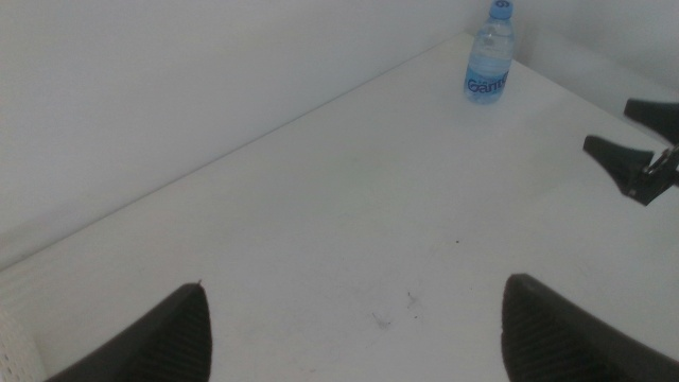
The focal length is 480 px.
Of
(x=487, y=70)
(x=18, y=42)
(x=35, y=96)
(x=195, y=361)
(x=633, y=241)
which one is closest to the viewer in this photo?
(x=195, y=361)

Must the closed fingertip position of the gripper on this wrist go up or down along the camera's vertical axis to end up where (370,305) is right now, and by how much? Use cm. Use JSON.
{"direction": "down", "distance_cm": 10.6}

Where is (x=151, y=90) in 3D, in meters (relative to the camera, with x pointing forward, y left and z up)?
(0.612, 0.238, 0.127)

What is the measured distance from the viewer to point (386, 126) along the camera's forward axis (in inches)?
30.76

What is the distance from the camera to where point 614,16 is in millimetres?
811

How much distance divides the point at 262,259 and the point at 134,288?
16.5 cm

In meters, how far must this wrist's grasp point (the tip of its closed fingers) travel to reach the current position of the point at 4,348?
0.446

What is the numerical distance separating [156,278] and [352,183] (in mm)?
297

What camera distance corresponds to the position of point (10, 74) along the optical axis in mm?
494

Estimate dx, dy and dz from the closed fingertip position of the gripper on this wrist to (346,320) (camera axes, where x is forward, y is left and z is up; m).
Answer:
(0.450, -0.005, -0.123)

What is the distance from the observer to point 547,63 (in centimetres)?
97.4

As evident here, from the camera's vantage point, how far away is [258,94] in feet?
2.388

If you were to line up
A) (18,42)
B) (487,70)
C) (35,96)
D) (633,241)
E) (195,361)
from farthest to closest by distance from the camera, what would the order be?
1. (487,70)
2. (633,241)
3. (35,96)
4. (18,42)
5. (195,361)

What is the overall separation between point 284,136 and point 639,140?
541 mm

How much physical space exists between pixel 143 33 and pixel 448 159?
0.444 meters

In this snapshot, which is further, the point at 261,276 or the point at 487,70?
the point at 487,70

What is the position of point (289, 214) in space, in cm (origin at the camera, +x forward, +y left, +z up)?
(67.7, 7.0, -3.4)

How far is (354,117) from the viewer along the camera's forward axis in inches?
31.56

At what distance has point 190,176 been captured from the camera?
2.400ft

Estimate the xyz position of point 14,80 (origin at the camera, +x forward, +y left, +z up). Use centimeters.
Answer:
(50.1, 33.8, 11.6)

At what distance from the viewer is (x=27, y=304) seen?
1.992 ft

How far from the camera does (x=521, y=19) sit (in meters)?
0.967

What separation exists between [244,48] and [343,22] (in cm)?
17.2

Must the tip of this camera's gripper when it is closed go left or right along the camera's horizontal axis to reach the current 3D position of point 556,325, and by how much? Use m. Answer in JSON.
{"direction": "right", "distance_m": 0.037}

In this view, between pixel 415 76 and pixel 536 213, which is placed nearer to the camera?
pixel 536 213

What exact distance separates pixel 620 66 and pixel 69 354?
0.952 metres

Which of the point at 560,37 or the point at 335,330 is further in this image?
the point at 560,37
